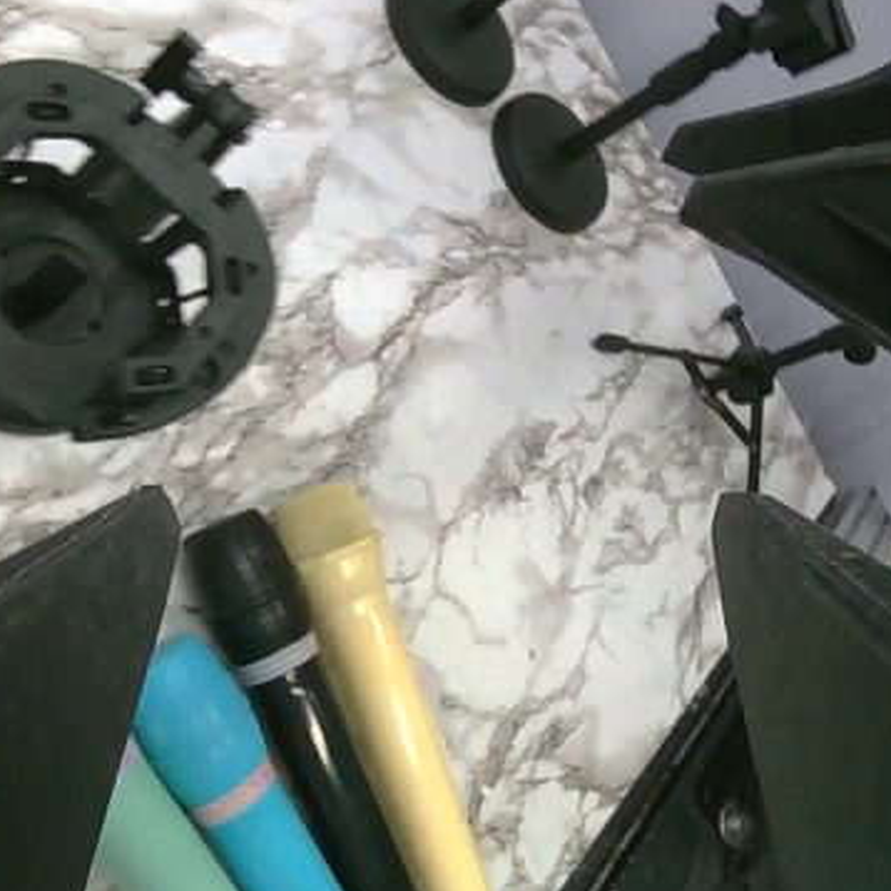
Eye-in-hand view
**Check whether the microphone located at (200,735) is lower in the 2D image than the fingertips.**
yes

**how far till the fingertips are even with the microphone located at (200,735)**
2.4 inches

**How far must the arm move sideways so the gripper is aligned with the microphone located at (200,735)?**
4.2 inches left

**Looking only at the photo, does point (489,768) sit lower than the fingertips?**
yes

